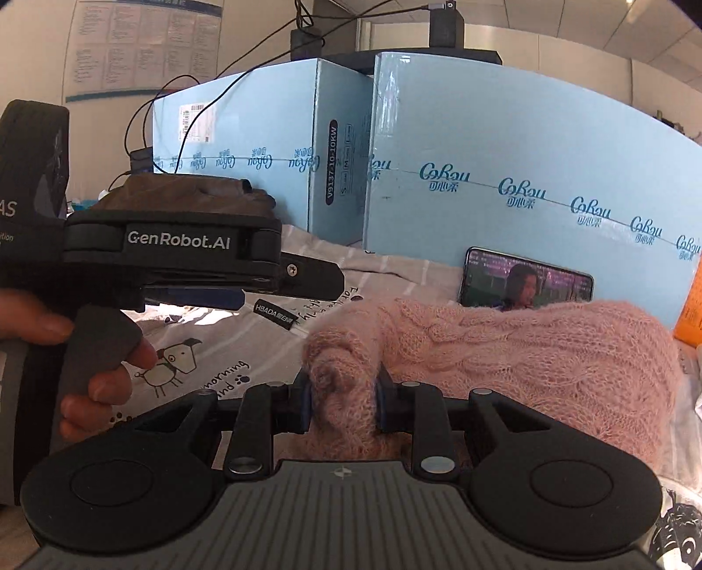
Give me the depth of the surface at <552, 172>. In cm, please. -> 28.3 centimetres
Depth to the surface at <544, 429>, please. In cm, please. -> 6.5 centimetres
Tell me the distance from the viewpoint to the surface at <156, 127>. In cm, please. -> 57.8 centimetres
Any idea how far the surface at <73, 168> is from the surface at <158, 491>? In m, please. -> 2.169 metres
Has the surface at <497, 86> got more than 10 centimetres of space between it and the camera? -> Yes
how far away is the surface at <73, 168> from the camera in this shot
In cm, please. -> 135.5 centimetres
